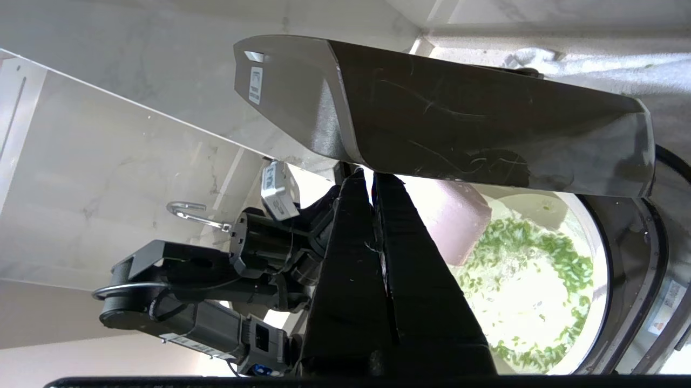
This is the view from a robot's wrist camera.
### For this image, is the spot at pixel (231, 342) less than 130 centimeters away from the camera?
yes

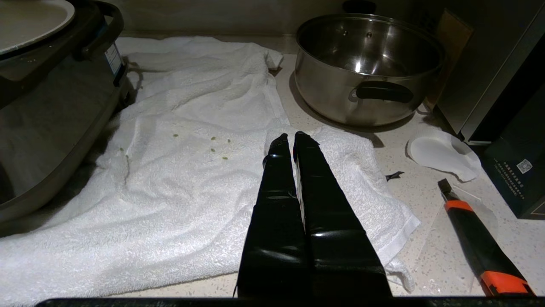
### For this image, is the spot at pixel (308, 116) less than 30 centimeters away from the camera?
no

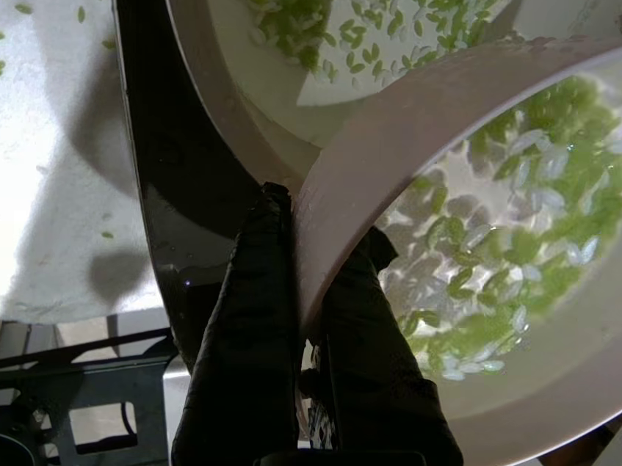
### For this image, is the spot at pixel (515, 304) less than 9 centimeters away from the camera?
no

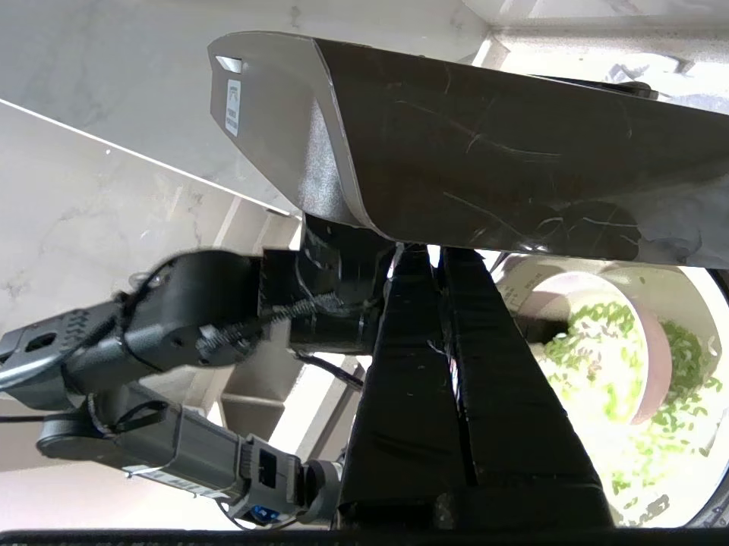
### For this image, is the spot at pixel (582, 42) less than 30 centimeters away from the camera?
no

